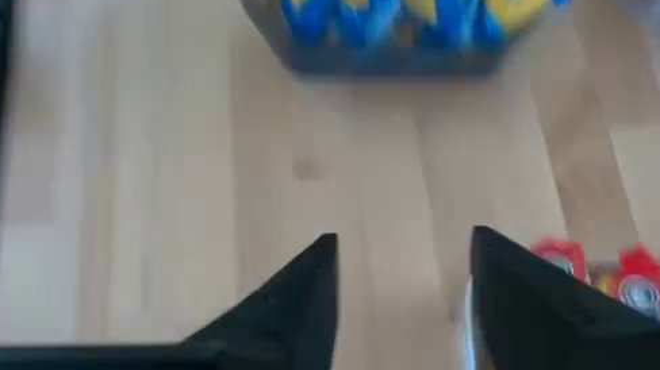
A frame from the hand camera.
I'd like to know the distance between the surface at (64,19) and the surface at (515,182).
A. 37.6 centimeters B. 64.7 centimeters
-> A. 37.6 centimeters
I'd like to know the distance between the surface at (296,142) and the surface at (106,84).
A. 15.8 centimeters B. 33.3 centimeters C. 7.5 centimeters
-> A. 15.8 centimeters
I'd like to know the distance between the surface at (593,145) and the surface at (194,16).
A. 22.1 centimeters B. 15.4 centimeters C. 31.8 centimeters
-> C. 31.8 centimeters
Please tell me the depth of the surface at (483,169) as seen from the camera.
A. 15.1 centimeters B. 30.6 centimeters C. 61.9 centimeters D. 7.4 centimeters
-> B. 30.6 centimeters
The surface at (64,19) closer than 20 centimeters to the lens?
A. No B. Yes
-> A. No
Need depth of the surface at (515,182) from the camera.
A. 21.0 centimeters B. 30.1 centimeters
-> B. 30.1 centimeters
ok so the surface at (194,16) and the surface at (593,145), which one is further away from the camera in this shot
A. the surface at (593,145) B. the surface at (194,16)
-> B. the surface at (194,16)
